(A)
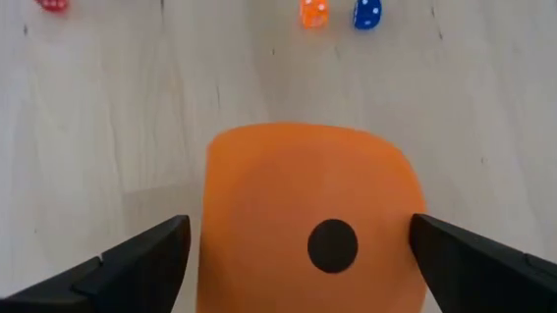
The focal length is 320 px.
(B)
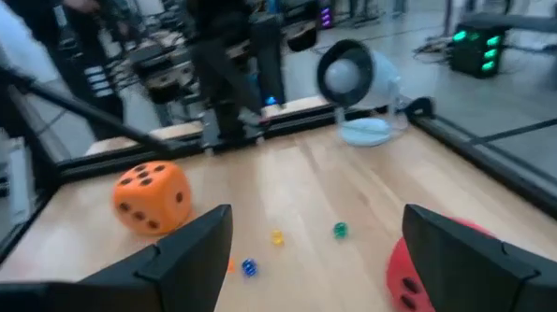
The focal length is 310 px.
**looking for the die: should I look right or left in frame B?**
left

